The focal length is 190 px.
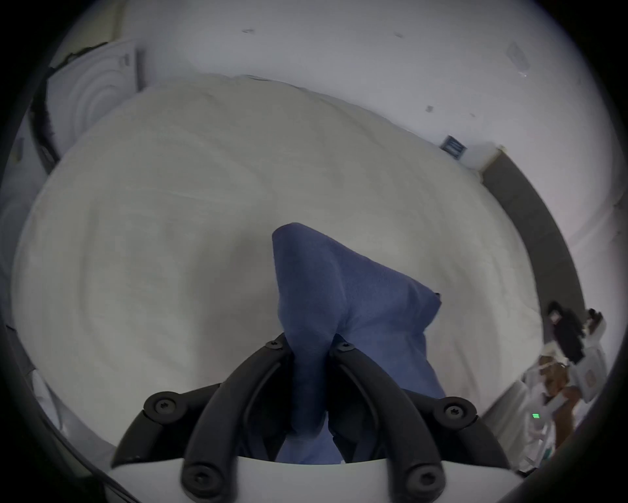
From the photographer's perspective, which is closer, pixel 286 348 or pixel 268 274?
pixel 286 348

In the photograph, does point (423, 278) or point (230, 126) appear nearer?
point (423, 278)

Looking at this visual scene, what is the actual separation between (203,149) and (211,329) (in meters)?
0.280

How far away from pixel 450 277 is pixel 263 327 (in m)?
0.329

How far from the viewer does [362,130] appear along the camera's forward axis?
0.488m

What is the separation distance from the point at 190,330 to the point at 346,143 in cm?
46.3

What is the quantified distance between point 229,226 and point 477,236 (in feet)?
2.069

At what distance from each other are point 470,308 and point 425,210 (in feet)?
0.754

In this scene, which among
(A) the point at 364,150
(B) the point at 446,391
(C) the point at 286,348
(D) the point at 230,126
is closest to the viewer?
(C) the point at 286,348

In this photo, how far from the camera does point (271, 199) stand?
24.0 centimetres

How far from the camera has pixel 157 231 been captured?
0.172 meters

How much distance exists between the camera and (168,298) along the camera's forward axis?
0.489 feet

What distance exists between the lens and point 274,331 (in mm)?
169

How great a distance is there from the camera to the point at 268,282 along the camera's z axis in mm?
190

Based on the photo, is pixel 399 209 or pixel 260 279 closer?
pixel 260 279

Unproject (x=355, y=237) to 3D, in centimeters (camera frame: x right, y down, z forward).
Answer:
(5.7, -2.1, 25.4)

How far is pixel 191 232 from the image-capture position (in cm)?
18.6

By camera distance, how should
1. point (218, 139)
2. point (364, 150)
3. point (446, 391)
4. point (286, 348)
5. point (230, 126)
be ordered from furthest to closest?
point (364, 150), point (230, 126), point (218, 139), point (446, 391), point (286, 348)

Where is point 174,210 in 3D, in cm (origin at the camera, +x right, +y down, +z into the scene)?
(-17.7, -5.4, 19.0)

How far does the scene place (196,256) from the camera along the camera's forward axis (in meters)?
0.177

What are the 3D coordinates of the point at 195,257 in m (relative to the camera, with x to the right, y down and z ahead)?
(-0.129, 0.006, 0.176)

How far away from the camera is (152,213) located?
0.584ft

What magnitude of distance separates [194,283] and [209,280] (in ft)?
0.054
